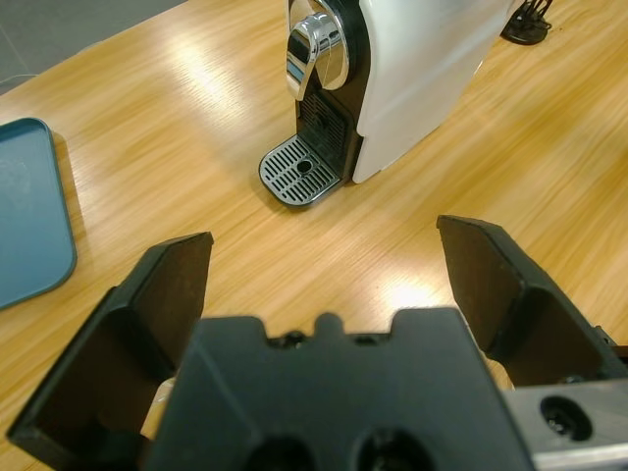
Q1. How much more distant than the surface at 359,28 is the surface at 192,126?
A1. 19.5 cm

